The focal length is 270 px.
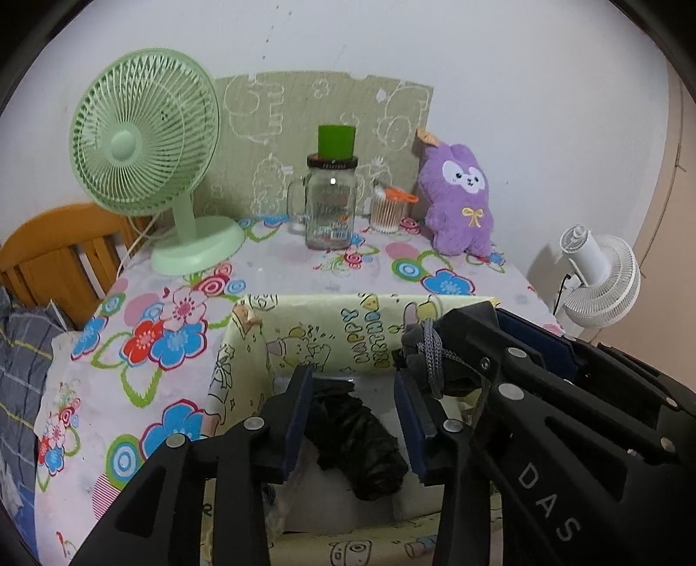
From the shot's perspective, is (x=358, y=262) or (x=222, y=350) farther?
(x=358, y=262)

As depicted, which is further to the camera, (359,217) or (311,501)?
(359,217)

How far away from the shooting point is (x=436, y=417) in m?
0.08

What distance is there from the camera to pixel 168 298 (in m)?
0.30

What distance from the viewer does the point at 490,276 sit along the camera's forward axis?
401 mm

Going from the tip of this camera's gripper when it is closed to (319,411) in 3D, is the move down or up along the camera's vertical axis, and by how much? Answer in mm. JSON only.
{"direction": "down", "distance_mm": 39}

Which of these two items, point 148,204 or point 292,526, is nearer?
point 292,526

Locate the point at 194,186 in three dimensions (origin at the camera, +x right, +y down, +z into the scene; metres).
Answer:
(-0.193, -0.145, 0.266)

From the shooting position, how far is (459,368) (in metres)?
0.12

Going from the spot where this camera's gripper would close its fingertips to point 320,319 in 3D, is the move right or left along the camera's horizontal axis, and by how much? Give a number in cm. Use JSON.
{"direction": "left", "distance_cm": 2.0}

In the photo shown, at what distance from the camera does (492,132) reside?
1.379 ft

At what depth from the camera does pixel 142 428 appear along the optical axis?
0.17 metres

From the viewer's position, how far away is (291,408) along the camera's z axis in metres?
0.09

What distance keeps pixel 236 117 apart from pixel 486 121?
0.49m

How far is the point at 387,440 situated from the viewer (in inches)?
6.21

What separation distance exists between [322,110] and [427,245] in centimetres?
30.8

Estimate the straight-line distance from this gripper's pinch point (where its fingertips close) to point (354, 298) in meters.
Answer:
0.06

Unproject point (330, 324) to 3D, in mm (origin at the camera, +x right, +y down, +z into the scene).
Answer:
(-14, 14, 183)

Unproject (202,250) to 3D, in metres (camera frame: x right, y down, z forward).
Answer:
(-0.225, -0.080, 0.356)

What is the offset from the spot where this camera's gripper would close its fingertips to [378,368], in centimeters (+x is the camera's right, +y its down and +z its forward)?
(2.3, 1.9, 8.8)

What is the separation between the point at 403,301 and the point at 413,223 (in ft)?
1.25

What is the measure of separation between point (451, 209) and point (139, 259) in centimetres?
55.2

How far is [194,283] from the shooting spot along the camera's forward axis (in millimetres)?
330

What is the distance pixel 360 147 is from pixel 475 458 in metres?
0.50

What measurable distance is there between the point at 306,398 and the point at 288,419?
2.3 centimetres

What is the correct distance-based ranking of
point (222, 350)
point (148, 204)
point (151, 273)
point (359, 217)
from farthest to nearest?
point (359, 217) → point (151, 273) → point (148, 204) → point (222, 350)

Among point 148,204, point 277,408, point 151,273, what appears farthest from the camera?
point 151,273
